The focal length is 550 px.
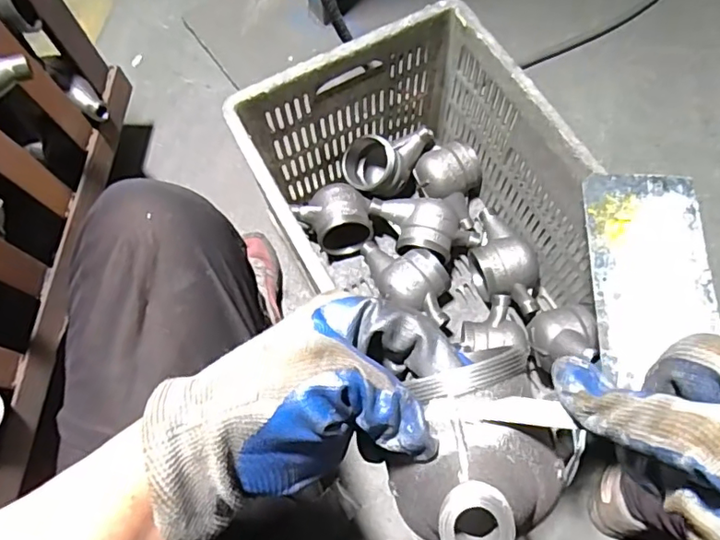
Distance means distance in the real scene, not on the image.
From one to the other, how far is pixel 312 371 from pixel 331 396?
0.041ft

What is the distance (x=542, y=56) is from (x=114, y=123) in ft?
2.305

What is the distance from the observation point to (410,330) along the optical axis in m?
0.248

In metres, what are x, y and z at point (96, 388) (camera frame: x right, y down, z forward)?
(-0.163, 0.074, 0.350)

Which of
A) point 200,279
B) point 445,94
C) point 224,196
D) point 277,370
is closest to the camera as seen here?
point 277,370

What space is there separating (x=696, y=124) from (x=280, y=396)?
3.019 ft

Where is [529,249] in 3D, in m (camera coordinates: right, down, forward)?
(0.234, -0.028, 0.749)

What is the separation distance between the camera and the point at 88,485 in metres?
0.242

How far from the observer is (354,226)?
77.2 centimetres

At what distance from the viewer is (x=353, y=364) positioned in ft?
0.730

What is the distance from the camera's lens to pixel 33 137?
62.9cm

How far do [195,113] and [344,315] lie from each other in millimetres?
773

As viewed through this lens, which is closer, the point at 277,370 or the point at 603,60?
the point at 277,370

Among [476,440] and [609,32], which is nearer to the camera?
[476,440]

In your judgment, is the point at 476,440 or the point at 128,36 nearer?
the point at 476,440

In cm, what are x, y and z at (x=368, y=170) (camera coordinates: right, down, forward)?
(1.3, -14.9, 83.2)

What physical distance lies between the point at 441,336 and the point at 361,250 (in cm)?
54.3

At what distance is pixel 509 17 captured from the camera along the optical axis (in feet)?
3.188

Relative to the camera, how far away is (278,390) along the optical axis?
220 mm

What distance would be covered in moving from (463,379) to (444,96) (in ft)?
2.037

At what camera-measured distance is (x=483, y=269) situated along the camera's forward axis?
736 mm

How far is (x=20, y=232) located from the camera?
634 mm

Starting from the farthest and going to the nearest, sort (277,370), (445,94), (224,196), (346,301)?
(224,196) > (445,94) > (346,301) > (277,370)
